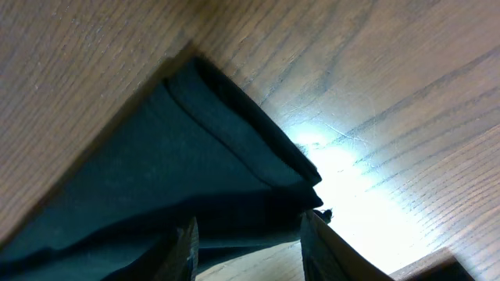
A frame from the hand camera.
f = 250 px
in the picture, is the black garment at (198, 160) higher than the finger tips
yes
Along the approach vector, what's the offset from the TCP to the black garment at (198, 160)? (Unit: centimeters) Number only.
8.0
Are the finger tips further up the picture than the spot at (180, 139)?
no
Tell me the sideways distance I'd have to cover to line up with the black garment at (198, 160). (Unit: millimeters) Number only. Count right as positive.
-34
